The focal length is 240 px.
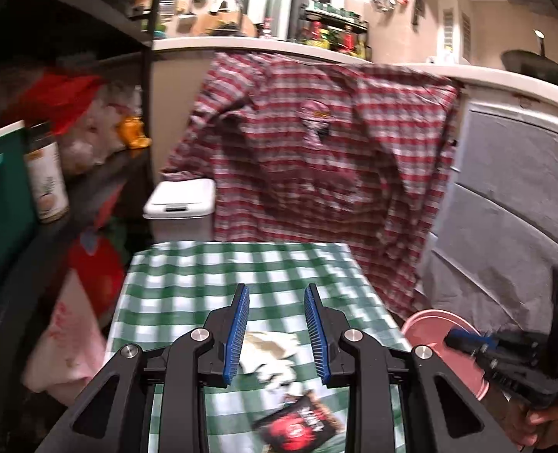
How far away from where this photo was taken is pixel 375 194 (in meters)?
0.66

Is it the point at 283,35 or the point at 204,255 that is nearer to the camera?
the point at 204,255

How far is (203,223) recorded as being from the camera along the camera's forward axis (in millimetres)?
626

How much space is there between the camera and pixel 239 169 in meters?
0.79

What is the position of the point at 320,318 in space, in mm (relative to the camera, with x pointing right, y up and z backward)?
(17, -37, -90)

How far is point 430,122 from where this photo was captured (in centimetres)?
47.3

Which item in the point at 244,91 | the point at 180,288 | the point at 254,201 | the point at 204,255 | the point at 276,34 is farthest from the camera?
the point at 276,34

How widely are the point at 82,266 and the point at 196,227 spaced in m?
0.32

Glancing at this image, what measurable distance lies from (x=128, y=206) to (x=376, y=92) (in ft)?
2.82

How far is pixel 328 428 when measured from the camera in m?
0.20

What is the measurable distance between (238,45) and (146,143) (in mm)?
425

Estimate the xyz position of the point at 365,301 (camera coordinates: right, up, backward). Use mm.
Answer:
(158, -137, -398)

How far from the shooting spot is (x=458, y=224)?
0.47m

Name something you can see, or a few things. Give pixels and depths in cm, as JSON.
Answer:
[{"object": "pink bin", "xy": [431, 326], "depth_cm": 43.3}, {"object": "crumpled white tissue", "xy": [273, 355], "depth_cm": 29.0}, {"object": "red plaid shirt", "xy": [316, 153], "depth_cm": 69.6}, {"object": "green-checked table", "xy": [185, 283], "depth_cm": 39.3}, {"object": "black-and-red wrapper", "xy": [299, 428], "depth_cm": 19.6}, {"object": "white lidded bin", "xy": [181, 201], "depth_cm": 60.4}]

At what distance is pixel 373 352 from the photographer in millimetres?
67

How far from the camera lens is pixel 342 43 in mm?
989

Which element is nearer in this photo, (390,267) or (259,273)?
(259,273)

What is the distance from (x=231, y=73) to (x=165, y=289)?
2.081 feet
